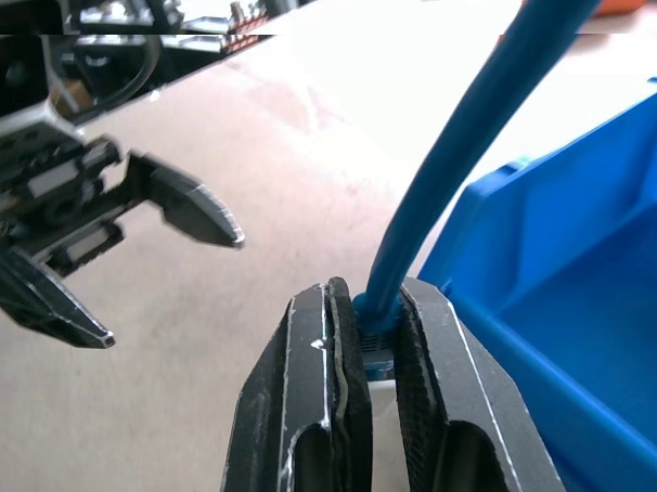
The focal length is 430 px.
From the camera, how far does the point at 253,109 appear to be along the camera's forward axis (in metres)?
0.496

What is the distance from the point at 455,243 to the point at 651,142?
14.3cm

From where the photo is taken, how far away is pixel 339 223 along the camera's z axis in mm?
306

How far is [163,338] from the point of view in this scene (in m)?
0.255

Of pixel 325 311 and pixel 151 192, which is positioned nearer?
pixel 325 311

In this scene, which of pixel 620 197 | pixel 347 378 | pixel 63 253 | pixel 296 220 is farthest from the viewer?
pixel 296 220

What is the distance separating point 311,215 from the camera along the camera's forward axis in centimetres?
32.2

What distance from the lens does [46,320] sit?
0.134 meters

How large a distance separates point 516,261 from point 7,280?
0.209 metres

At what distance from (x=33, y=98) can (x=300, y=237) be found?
0.179 metres

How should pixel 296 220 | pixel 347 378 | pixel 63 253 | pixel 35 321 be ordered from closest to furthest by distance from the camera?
pixel 347 378, pixel 35 321, pixel 63 253, pixel 296 220

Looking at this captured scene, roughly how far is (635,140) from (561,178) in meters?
0.061

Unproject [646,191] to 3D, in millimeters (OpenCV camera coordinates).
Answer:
(186, -32, 253)

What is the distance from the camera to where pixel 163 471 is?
19.6cm

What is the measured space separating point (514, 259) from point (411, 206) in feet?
0.513

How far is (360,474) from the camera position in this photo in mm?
62

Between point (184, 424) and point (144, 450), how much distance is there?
0.072 ft

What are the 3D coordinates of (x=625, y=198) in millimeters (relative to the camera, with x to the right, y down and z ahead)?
(167, -27, 244)

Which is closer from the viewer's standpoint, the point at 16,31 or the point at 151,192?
the point at 16,31

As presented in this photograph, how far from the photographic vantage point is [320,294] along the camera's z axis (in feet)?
0.269

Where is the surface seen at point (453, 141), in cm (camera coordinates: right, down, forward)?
(1.8, -1.5, 6.2)

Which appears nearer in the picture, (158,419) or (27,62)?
(27,62)

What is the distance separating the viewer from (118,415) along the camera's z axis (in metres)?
0.223
